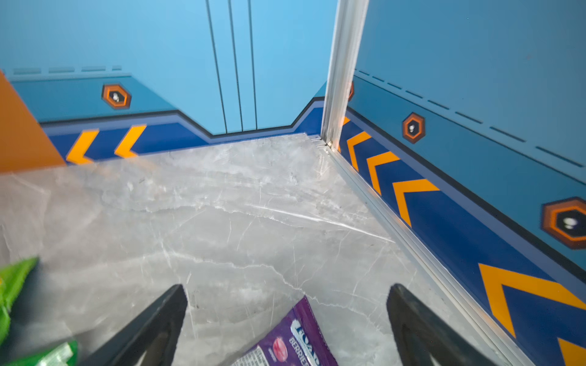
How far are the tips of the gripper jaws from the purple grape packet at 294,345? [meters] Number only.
0.123
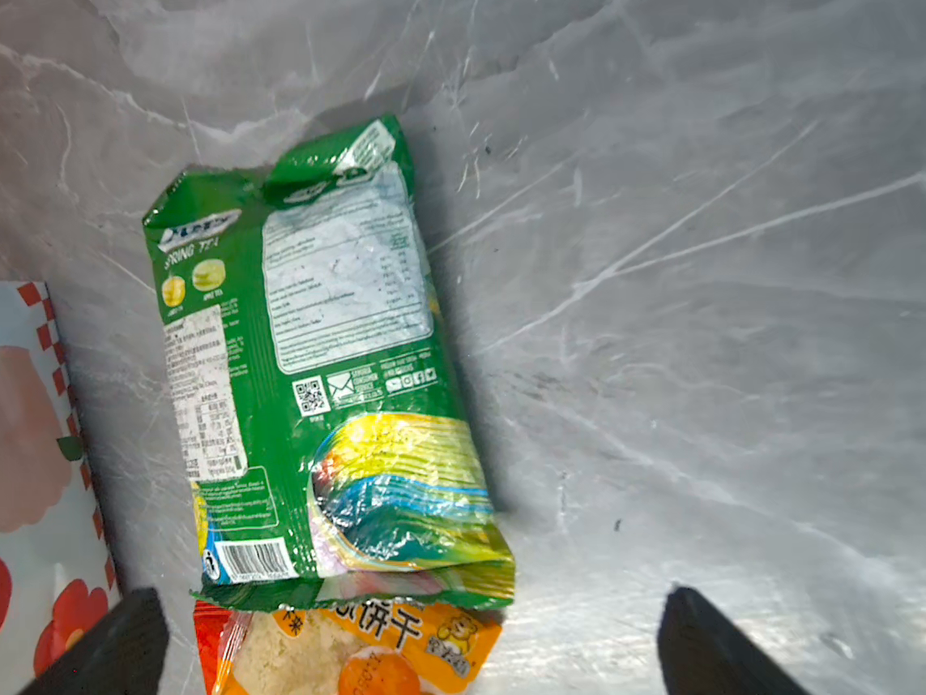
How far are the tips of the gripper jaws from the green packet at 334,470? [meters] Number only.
0.098
